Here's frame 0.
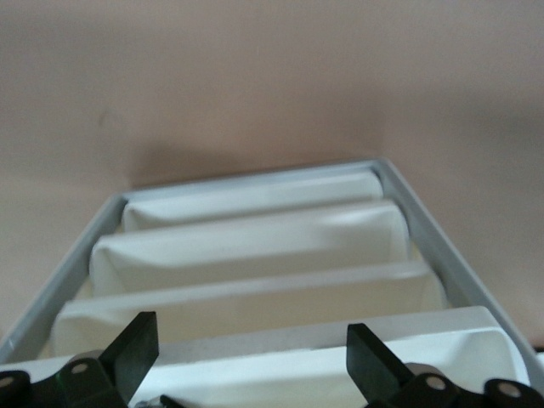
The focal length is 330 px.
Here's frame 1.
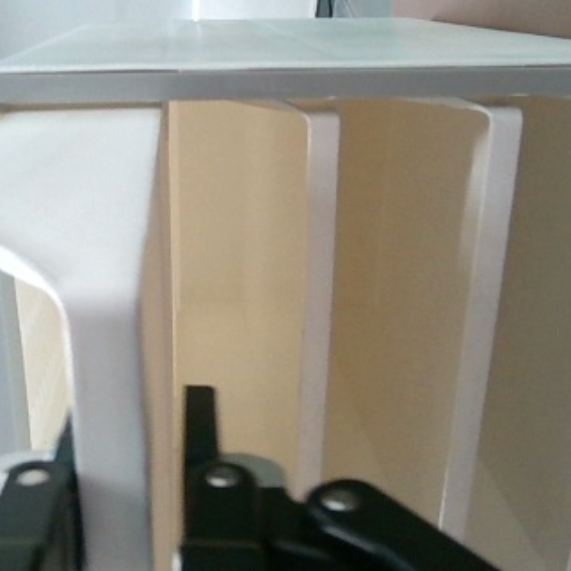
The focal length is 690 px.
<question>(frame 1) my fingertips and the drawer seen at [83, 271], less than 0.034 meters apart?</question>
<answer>no</answer>
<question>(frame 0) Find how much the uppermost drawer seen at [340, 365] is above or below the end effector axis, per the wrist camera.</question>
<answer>Nudge it 0.018 meters down.</answer>
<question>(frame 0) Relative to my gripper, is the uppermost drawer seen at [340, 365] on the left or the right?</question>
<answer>Looks like right.</answer>
